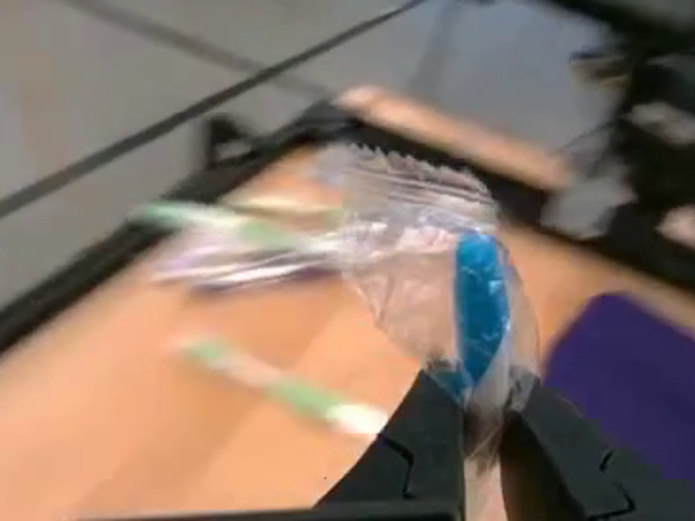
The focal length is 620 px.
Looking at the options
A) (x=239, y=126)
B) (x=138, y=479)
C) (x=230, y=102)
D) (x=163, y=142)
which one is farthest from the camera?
(x=230, y=102)

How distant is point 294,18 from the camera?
343.4 cm

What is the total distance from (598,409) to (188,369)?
0.296 meters

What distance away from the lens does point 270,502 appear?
361mm

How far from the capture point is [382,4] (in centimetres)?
380.3

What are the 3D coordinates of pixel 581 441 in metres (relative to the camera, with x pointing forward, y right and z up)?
(0.071, 0.028, -0.022)

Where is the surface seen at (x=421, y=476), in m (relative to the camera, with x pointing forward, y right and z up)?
(0.065, 0.008, -0.023)

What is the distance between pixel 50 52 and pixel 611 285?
8.992ft

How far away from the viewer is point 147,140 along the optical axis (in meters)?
2.287

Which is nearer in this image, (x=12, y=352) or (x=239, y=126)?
(x=12, y=352)

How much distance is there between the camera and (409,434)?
0.252 ft

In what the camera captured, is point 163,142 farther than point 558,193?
Yes

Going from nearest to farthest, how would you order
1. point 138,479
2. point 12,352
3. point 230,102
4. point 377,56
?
point 138,479 → point 12,352 → point 230,102 → point 377,56

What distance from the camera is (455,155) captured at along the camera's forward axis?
0.679 m

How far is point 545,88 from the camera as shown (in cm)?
311.5

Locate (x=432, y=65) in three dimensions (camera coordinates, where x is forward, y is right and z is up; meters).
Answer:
(3.157, 0.439, 0.995)

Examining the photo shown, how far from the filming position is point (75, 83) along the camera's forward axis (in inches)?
100.11

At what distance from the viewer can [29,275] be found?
5.588 feet

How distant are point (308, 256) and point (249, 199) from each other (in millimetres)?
101

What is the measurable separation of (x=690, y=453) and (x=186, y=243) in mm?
414

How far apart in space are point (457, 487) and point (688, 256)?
614 mm

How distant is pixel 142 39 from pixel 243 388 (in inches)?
112.80

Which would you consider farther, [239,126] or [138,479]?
[239,126]
